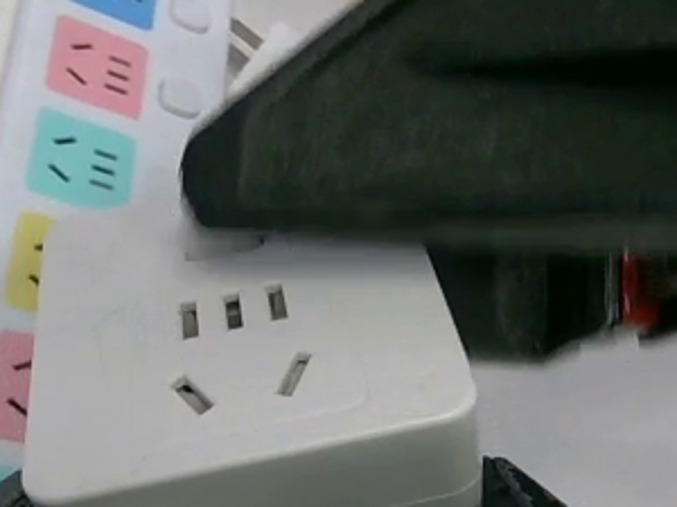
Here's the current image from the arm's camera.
Q1. i need the depth for the spot at pixel 34,174
In inches, please. Just the number.
A1. 11.5

Q2. What is the depth value of the spot at pixel 632,158? In inches, please. Just the number.
A2. 4.8

Q3. How far off is the spot at pixel 459,318 from whoever took this picture? In inches, please. Just the number.
A3. 8.3

